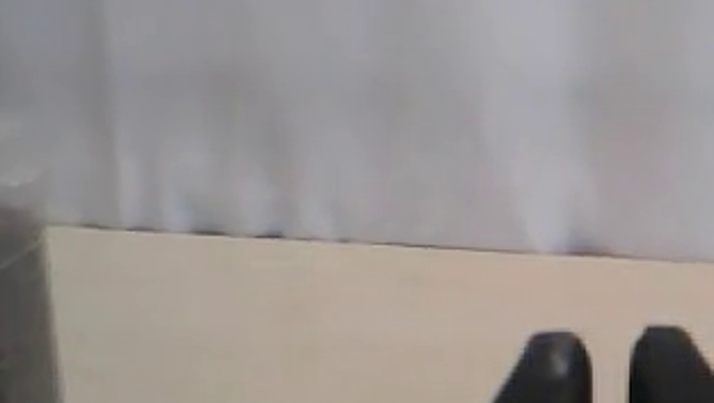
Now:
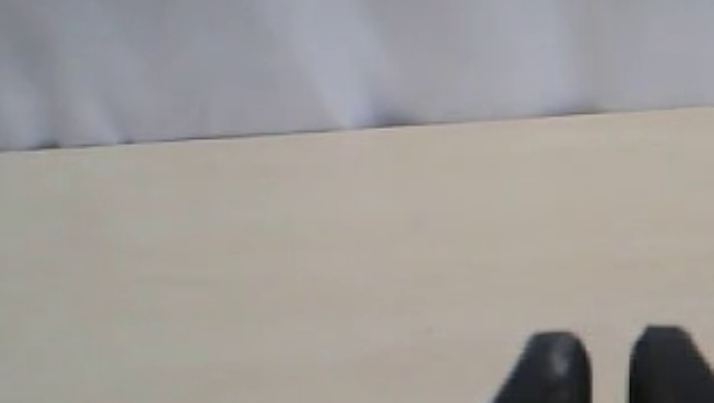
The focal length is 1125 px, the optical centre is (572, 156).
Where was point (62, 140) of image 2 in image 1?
[286, 231]
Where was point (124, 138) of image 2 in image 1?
[340, 236]
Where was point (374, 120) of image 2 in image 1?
[569, 247]
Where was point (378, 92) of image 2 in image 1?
[578, 220]
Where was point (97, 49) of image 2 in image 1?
[328, 151]
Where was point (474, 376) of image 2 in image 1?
out of view
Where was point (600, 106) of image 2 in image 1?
out of view
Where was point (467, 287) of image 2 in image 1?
out of view
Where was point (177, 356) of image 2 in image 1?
out of view
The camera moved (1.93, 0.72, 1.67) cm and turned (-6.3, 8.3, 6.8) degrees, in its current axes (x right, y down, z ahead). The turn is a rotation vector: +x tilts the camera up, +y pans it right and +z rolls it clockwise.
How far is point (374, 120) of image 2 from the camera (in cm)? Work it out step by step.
Same point in image 1: (569, 247)
Lens distortion: small
Without the rotation = (569, 247) rotated by (6.3, -8.3, -6.8) degrees = (409, 133)
Shift in x = 409 - 374 = 35 px
Pixels from centre = 409 - 572 = -163 px
Depth = (focal length × move right - pixels from centre × move ahead) / shift = (1125 × 1.93 - (-163) × 1.67) / 35 = (2171.25 - (-272.21)) / 35 = 2443.46 / 35 = 69.8 cm
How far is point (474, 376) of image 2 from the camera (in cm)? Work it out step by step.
Same point in image 1: out of view, so can't triangulate
Estimated depth ≈ 47.6 cm
